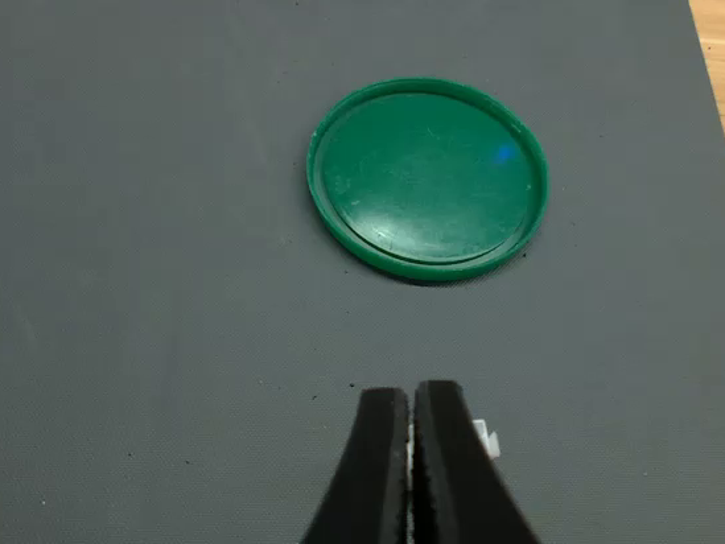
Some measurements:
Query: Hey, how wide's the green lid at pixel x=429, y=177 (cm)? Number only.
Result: 8.5
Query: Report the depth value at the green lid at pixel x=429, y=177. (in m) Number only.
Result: 0.285
